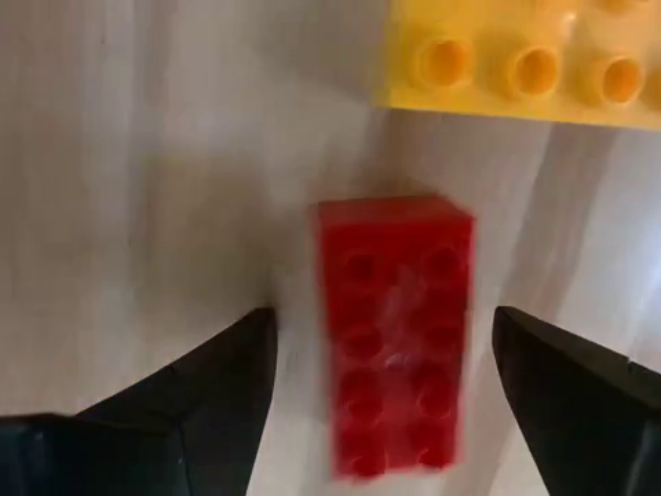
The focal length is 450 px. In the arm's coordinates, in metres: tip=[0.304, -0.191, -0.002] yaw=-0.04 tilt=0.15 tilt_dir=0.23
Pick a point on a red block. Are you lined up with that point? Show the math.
Red block: at (394, 331)
Going straight down, the gripper lands at: (390, 323)
Offset right in the image ≈ -0.002 m
Offset up in the image ≈ 0.005 m
Image right, in the arm's axes = (cos(yaw), sin(yaw)) = (cos(-0.04), sin(-0.04)) = (0.999, -0.040)
Image up, in the arm's axes = (-sin(yaw), cos(yaw)) = (0.040, 0.999)
Move = offset right * image right + offset up * image up = -0.002 * (0.999, -0.040) + 0.005 * (0.040, 0.999) = (-0.002, 0.005) m
Goal = tip + move = (0.304, -0.191) + (-0.002, 0.005) = (0.302, -0.186) m
Length of the move = sqrt((-0.002)^2 + 0.005^2) = 0.005 m
Lined up (within 0.02 m)? 0.005 < 0.02, so yes
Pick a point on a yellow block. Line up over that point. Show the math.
Yellow block: at (559, 59)
Going straight down, the gripper lands at: (390, 323)
Offset right in the image ≈ 0.023 m
Offset up in the image ≈ 0.058 m
Image right, in the arm's axes = (cos(yaw), sin(yaw)) = (cos(-0.04), sin(-0.04)) = (0.999, -0.040)
Image up, in the arm's axes = (-sin(yaw), cos(yaw)) = (0.040, 0.999)
Move = offset right * image right + offset up * image up = 0.023 * (0.999, -0.040) + 0.058 * (0.040, 0.999) = (0.025, 0.057) m
Goal = tip + move = (0.304, -0.191) + (0.025, 0.057) = (0.329, -0.134) m
Length of the move = sqrt(0.025^2 + 0.057^2) = 0.062 m
Already lined up (within 0.02 m)? 0.062 >= 0.02, so no
